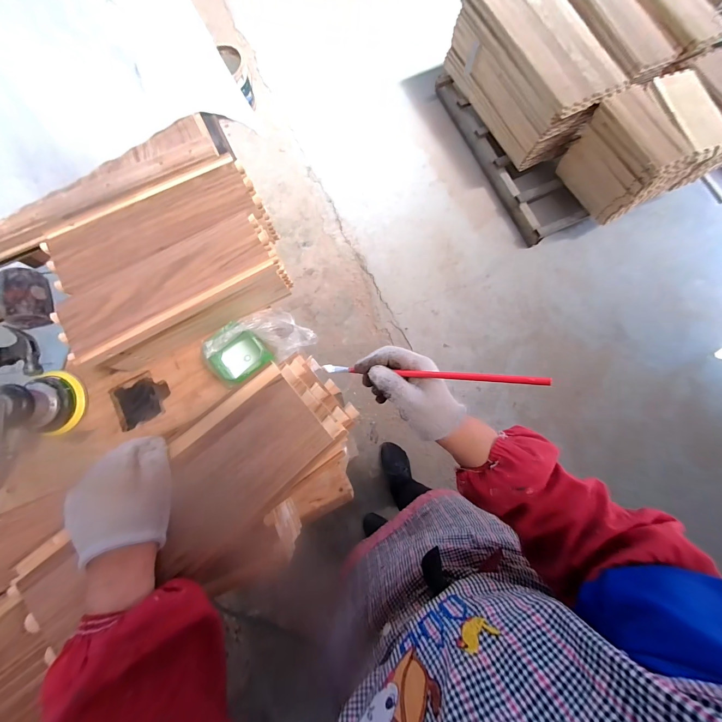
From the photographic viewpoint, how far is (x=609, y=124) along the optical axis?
107.9cm

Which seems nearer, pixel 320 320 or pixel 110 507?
pixel 110 507

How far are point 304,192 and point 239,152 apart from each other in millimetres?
392

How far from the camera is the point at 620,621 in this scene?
20.3cm

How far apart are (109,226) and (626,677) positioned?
2.442 ft

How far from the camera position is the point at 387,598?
389mm

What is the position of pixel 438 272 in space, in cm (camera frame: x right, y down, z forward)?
(35.6, -40.9, 141.3)

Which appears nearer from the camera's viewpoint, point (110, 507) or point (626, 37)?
point (110, 507)

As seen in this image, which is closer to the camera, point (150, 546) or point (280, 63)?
point (150, 546)

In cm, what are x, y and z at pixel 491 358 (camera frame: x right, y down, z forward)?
(58.3, -1.3, 137.2)

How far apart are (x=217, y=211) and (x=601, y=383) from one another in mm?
1600

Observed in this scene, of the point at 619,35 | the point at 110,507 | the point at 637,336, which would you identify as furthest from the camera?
the point at 637,336

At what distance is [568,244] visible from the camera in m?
1.421

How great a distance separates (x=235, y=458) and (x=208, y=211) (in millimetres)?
411

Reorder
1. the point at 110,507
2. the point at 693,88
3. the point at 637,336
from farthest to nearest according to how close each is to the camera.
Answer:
the point at 637,336, the point at 693,88, the point at 110,507

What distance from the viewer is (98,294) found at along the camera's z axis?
0.486 meters

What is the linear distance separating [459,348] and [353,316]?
0.500 meters

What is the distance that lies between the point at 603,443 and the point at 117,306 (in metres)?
1.905

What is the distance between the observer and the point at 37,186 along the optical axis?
60.3cm

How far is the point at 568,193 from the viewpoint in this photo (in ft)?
4.397

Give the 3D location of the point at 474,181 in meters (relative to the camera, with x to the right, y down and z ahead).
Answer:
(0.545, -0.862, 1.475)

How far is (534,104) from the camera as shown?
1.172 meters

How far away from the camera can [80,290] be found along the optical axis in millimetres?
486
